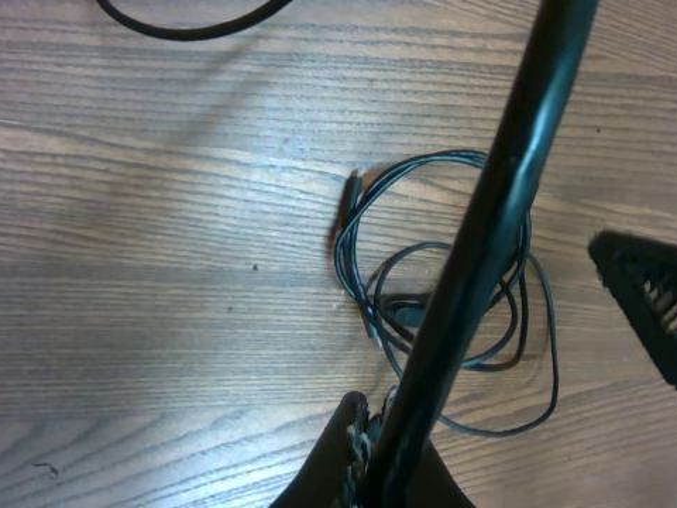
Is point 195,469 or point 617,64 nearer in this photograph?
point 195,469

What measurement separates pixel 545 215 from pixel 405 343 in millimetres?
155

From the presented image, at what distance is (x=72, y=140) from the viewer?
0.262 metres

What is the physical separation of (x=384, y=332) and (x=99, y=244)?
18.7 centimetres

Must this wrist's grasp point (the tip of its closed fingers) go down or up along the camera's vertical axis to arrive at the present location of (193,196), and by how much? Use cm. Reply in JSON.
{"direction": "up", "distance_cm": 6.8}

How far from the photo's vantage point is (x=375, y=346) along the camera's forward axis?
0.328m

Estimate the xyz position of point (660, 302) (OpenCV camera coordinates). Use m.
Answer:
(0.153, 0.023, 0.202)

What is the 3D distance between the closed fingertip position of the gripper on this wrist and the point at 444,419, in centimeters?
28.3

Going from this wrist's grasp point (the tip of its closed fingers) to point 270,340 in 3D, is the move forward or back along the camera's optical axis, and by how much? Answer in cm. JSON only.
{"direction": "forward", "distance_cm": 21.1}

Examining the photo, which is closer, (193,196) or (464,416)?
(193,196)

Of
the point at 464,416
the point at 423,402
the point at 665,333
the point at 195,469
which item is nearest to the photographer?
the point at 423,402

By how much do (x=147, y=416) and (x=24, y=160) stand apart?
0.160 m

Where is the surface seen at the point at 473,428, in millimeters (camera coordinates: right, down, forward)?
(109, 141, 361)

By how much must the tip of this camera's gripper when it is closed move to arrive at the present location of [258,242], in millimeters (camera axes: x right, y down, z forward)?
(-58, -41, 201)

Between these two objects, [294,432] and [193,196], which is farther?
[294,432]

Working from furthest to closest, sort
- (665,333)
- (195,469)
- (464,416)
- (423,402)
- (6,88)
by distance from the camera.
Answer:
(464,416) → (195,469) → (6,88) → (665,333) → (423,402)

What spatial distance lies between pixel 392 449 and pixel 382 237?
261mm

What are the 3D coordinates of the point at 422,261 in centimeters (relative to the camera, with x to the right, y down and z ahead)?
(6.2, 0.6, 33.1)

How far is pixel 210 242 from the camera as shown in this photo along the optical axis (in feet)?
0.946

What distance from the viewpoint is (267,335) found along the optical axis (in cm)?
30.5

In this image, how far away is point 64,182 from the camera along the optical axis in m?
0.264

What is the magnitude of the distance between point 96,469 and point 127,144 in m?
0.192

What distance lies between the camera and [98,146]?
0.266 metres

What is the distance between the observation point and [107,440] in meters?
0.284

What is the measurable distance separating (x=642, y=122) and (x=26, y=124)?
1.481 ft

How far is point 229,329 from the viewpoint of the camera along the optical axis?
0.297m

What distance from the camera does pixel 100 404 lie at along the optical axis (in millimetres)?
281
